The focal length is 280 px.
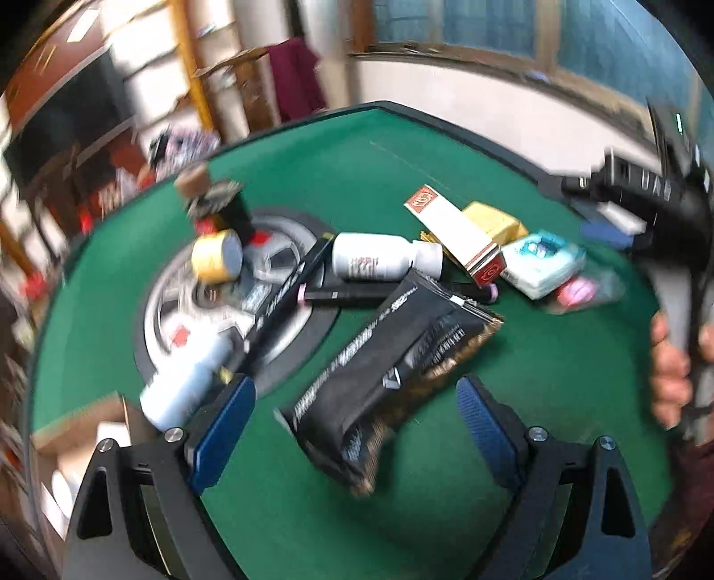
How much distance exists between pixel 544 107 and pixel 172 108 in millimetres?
2226

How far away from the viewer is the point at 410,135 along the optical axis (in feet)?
1.35

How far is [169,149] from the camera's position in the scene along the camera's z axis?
1.22 metres

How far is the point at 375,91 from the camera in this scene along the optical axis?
1.46 meters

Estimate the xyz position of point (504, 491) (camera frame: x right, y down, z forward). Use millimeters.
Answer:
(88, 113, 115)

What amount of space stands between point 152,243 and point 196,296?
171 millimetres

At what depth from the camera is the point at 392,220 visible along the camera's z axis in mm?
266

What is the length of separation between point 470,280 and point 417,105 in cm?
153.6

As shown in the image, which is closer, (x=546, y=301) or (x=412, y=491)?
(x=412, y=491)

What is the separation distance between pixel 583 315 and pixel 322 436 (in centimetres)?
22.4

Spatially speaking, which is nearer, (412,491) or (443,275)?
(412,491)

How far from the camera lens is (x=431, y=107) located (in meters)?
1.18

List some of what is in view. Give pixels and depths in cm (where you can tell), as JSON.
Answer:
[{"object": "yellow box", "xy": [496, 222], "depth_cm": 20.6}, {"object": "green tabletop", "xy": [401, 188], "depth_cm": 30.3}, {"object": "cardboard box", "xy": [76, 428]}, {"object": "black foil pouch", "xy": [393, 365], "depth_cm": 14.0}, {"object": "red-and-white carton", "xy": [454, 232], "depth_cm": 18.3}, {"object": "white bottle", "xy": [379, 263], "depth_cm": 19.5}]

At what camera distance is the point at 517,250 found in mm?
192

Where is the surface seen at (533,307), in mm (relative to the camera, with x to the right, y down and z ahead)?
(142, 6, 187)

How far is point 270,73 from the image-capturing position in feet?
2.70

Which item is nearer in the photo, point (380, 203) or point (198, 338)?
point (198, 338)

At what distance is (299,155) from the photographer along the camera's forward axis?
39.5 cm
